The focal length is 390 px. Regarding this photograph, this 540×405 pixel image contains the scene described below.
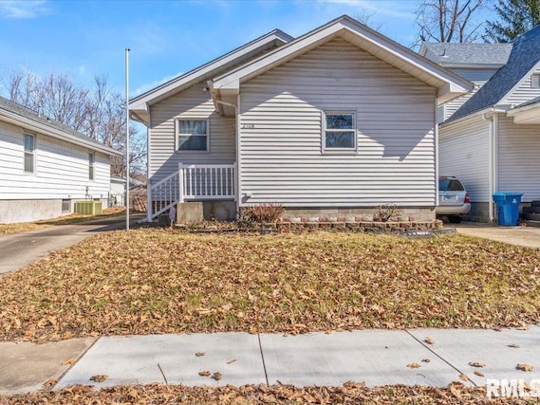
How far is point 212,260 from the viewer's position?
6318 mm

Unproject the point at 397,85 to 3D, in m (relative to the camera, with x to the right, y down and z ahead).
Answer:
(3.28, -3.01, 10.21)

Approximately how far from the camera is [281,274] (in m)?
5.68

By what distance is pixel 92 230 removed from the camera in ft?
34.9

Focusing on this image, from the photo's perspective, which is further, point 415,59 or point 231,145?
point 231,145

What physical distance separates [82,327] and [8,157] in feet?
35.6

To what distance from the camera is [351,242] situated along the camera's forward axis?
25.2ft

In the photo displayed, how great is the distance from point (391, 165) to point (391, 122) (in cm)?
110

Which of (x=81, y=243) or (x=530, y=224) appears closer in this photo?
(x=81, y=243)

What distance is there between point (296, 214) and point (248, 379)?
702cm

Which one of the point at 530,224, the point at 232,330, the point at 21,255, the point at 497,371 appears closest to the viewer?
the point at 497,371

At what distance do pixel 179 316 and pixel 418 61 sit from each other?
842 cm

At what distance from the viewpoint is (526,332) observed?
4311 millimetres

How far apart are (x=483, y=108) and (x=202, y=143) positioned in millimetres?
9583

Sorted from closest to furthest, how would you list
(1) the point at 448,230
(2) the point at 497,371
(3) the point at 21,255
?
1. (2) the point at 497,371
2. (3) the point at 21,255
3. (1) the point at 448,230

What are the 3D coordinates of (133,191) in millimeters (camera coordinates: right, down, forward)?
(-10640, -885, 30204)

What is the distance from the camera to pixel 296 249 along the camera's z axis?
6.98 metres

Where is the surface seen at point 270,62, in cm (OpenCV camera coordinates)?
(2, -342, 954)

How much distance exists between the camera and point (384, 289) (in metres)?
5.24

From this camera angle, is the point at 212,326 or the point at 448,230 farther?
the point at 448,230

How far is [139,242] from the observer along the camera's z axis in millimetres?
7698

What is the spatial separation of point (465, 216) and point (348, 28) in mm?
8393

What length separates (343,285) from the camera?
17.6 feet
